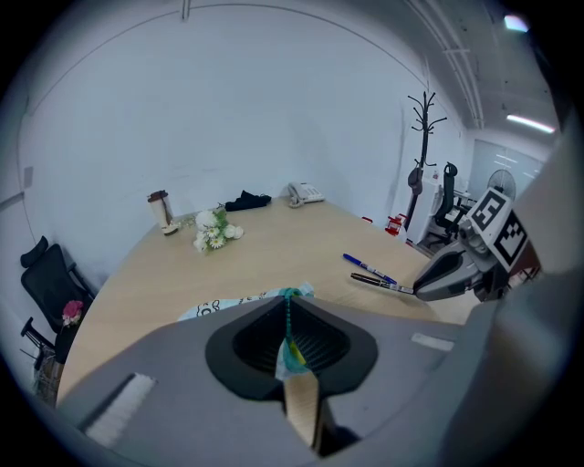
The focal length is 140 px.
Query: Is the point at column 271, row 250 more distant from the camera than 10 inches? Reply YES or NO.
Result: YES.
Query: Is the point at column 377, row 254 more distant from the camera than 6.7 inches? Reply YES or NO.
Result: YES.
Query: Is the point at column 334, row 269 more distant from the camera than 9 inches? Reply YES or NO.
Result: YES.
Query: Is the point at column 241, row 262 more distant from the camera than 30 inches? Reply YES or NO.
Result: NO.
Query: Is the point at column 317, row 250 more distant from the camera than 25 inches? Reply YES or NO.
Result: NO.
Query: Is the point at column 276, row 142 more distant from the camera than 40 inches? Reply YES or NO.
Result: NO.
